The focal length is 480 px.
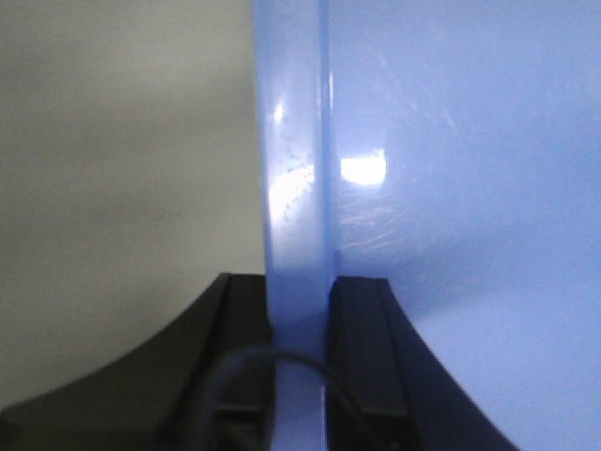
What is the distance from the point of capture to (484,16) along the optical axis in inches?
5.06

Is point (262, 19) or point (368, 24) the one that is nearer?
point (262, 19)

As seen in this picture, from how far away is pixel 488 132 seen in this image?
13.6 centimetres

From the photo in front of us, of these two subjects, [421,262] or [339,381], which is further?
[421,262]

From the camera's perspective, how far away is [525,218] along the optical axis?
0.468ft

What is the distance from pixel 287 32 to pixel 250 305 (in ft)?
0.177

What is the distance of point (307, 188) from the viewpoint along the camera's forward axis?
0.097m

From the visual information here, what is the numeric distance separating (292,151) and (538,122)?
0.080 metres

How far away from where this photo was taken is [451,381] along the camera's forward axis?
0.255 feet

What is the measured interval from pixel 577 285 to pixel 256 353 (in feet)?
0.355

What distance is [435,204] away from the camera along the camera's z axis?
0.460ft

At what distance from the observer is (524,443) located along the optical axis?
0.162 m

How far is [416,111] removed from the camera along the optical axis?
0.132m

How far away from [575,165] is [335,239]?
0.235 ft

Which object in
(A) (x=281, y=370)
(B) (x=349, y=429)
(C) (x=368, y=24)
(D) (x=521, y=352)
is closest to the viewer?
(B) (x=349, y=429)

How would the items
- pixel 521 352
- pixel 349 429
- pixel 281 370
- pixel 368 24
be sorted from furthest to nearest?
1. pixel 521 352
2. pixel 368 24
3. pixel 281 370
4. pixel 349 429

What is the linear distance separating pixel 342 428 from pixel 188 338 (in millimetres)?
29

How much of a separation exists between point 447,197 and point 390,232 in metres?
0.019

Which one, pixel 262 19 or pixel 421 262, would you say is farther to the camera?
pixel 421 262

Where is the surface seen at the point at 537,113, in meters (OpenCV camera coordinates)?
(0.066, -0.031, 0.136)

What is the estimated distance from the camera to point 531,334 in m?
0.152

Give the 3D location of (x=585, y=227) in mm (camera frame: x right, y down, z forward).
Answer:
(83, 0, 144)

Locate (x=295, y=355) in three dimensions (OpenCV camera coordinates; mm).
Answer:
(-1, 26, 100)
